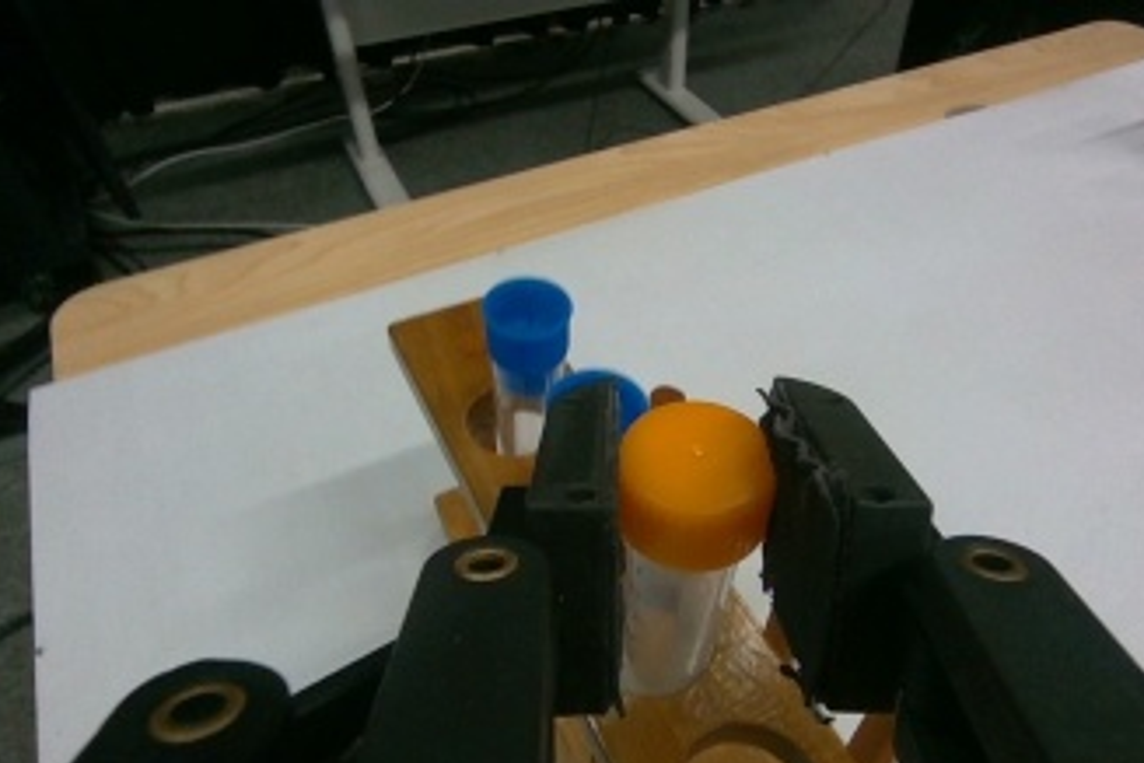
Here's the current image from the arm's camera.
For the orange-capped tube versus the blue cap at (526, 306) in the camera frame, the vertical direction is down.
toward the orange-capped tube, the camera-relative depth direction for the blue cap at (526, 306): closer
